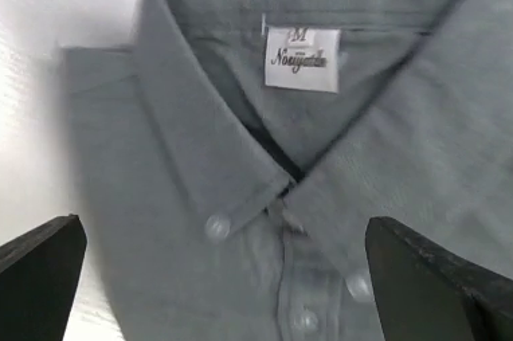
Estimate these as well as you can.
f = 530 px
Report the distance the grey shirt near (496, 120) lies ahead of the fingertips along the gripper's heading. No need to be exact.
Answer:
5 centimetres
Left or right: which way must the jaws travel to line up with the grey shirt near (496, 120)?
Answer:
Right
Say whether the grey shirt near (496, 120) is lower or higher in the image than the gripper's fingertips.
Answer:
Higher
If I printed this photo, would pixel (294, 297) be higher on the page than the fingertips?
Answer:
No
